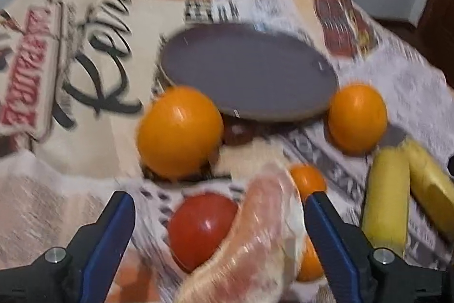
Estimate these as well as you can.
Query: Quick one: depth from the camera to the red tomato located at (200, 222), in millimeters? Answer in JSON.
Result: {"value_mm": 155}
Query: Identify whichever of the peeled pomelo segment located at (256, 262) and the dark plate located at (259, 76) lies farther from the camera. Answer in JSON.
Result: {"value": "dark plate"}
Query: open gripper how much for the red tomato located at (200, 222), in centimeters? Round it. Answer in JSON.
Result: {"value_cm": 3}
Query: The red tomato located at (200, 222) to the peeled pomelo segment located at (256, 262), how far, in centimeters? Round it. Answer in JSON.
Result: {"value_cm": 4}
